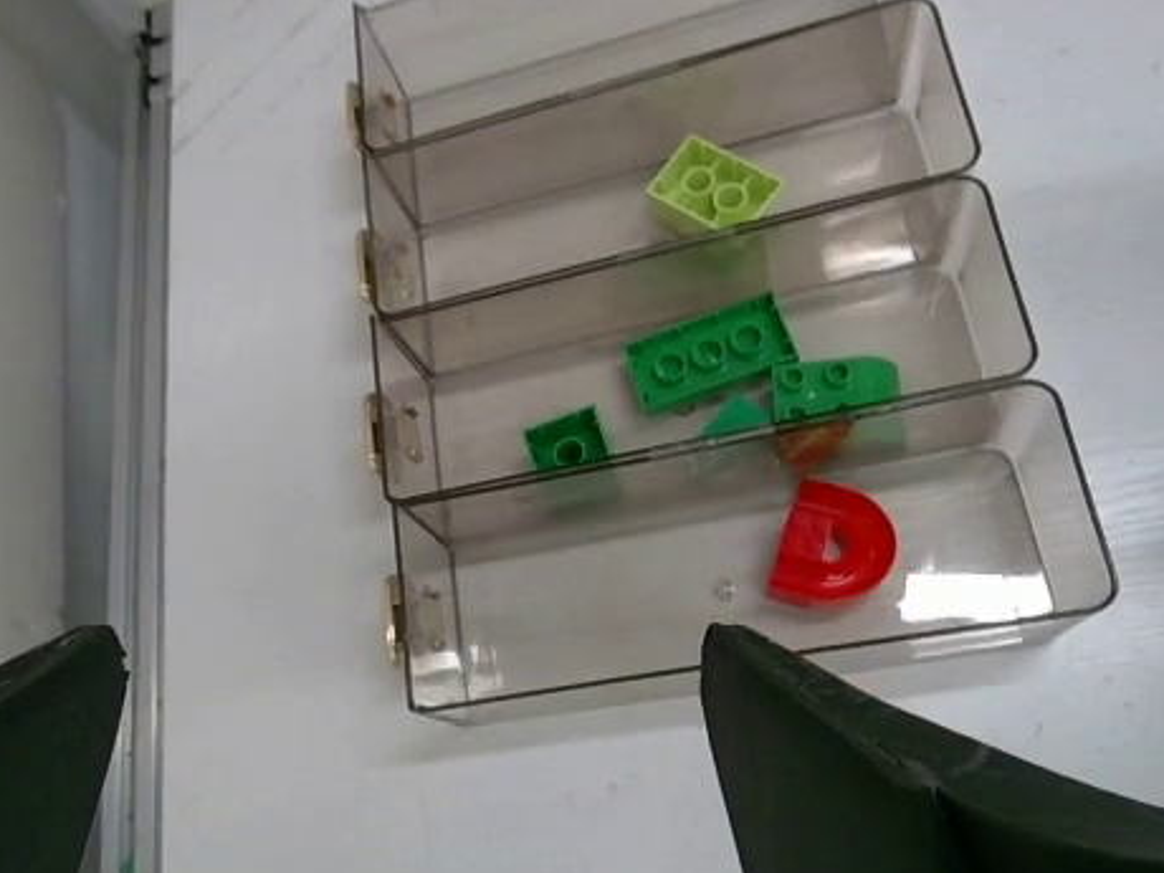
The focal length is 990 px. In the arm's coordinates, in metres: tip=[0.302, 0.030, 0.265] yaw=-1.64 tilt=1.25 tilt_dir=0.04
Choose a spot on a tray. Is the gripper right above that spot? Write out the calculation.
Tray: at (600, 606)
Spot straight below the gripper: (634, 793)
Gap right in the image ≈ -0.007 m
Gap up in the image ≈ 0.074 m
Image right, in the arm's axes = (cos(yaw), sin(yaw)) = (cos(-1.64), sin(-1.64)) = (-0.069, -0.998)
Image up, in the arm's axes = (-sin(yaw), cos(yaw)) = (0.998, -0.069)
Move = gap right × image right + gap up × image up = -0.007 × (-0.069, -0.998) + 0.074 × (0.998, -0.069) = (0.074, 0.002) m
New position = tip + move = (0.302, 0.030) + (0.074, 0.002) = (0.376, 0.032) m
Length of the move = √(0.074² + 0.002²) = 0.074 m
Lined up (within 0.02 m)? 0.074 ≥ 0.02, so no
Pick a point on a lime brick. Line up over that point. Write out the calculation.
Lime brick: at (714, 183)
Spot straight below the gripper: (634, 793)
Gap right in the image ≈ 0.056 m
Gap up in the image ≈ 0.240 m
Image right, in the arm's axes = (cos(yaw), sin(yaw)) = (cos(-1.64), sin(-1.64)) = (-0.069, -0.998)
Image up, in the arm's axes = (-sin(yaw), cos(yaw)) = (0.998, -0.069)
Move = gap right × image right + gap up × image up = 0.056 × (-0.069, -0.998) + 0.240 × (0.998, -0.069) = (0.236, -0.072) m
New position = tip + move = (0.302, 0.030) + (0.236, -0.072) = (0.538, -0.042) m
Length of the move = √(0.236² + (-0.072)²) = 0.247 m
Already lined up (within 0.02 m)? 0.247 ≥ 0.02, so no
